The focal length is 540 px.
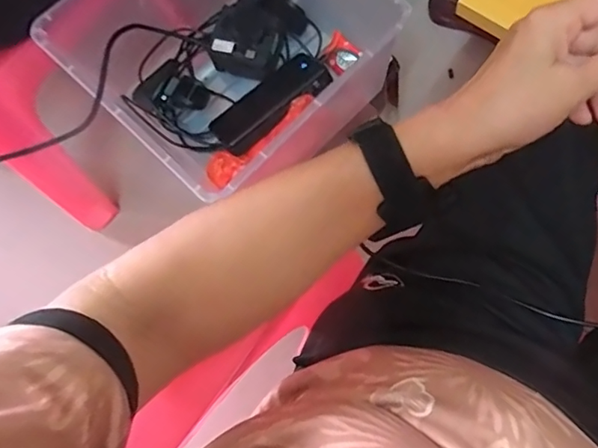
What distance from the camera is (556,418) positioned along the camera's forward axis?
0.971ft

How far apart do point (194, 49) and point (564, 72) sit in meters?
0.594

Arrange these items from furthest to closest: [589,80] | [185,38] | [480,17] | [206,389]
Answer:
[185,38], [480,17], [206,389], [589,80]

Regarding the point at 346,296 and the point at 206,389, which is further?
the point at 346,296

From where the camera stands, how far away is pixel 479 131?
0.283m

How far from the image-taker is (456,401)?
0.306 meters

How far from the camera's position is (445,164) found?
29.4 centimetres

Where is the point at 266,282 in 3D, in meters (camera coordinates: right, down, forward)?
(-0.016, 0.034, 0.318)

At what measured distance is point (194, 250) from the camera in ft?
1.005

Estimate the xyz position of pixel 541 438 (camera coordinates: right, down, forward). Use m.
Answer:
(0.137, 0.121, 0.281)

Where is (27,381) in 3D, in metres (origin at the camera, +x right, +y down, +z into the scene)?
(-0.116, 0.069, 0.257)

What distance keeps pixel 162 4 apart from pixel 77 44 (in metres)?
0.117

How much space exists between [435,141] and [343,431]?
166 millimetres

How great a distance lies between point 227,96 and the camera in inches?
29.82

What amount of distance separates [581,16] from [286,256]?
21.6 centimetres

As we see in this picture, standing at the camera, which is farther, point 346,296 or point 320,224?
point 346,296

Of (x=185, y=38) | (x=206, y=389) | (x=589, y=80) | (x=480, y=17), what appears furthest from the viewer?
(x=185, y=38)

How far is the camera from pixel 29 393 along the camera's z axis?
253mm

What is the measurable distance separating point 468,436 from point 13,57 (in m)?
0.664

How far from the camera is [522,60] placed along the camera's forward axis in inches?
10.94

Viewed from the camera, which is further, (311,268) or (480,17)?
(480,17)

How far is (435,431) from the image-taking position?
29.2cm

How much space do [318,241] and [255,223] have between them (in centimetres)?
3.8
